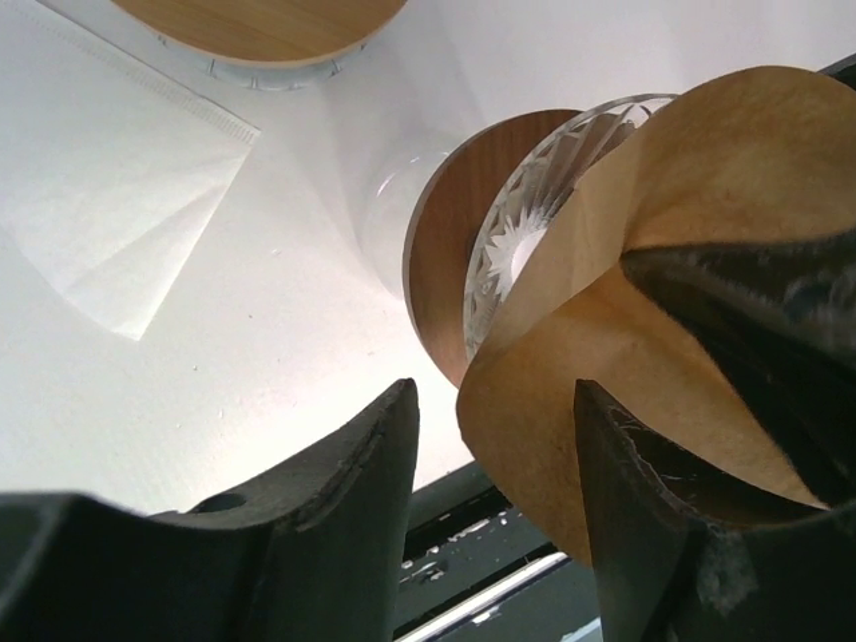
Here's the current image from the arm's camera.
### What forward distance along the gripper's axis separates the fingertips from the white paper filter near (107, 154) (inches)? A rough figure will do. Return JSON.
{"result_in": 6}

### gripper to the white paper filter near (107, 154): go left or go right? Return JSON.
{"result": "left"}

